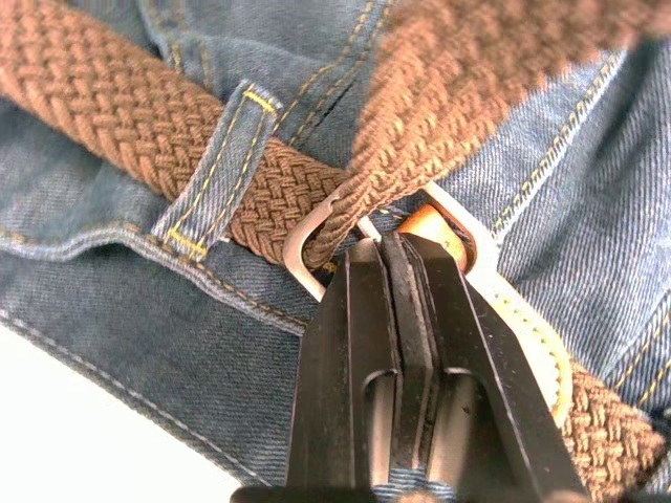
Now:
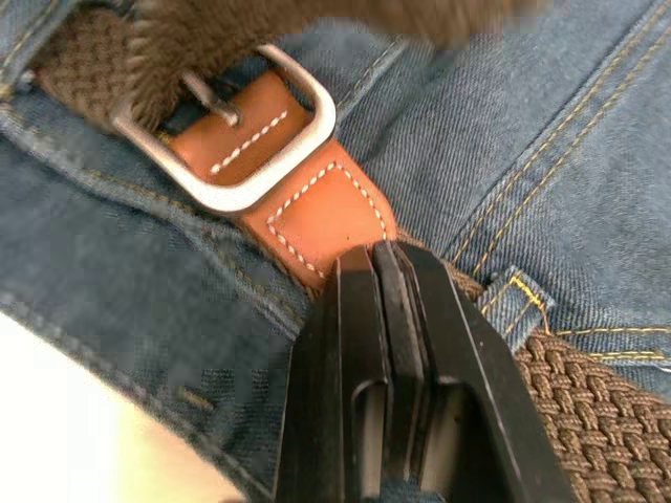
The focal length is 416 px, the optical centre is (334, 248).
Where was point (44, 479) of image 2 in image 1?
out of view
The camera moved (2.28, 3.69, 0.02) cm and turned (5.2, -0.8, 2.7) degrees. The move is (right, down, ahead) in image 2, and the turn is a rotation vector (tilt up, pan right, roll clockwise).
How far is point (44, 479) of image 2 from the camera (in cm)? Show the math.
In image 1: out of view, so can't triangulate
Estimated depth ~ 8.7 cm
